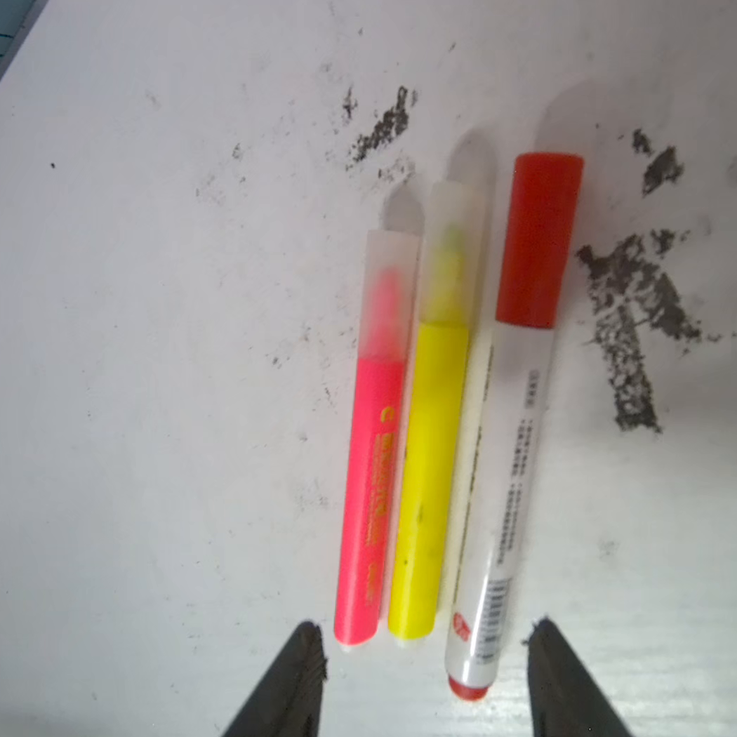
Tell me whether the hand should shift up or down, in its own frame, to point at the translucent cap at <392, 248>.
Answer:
Up.
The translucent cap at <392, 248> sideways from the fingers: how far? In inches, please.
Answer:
0.4 in to the left.
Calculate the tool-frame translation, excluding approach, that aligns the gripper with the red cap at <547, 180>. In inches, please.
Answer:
1.1 in to the right, 3.0 in up.
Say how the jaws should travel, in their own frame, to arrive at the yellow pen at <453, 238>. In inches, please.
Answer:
0.3 in to the right, 2.4 in up, 2.8 in forward.
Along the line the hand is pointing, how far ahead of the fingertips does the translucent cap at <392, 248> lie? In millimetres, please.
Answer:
79 mm.
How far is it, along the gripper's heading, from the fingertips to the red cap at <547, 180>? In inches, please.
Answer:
2.2 in.
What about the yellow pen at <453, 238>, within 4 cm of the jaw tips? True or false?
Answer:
False.
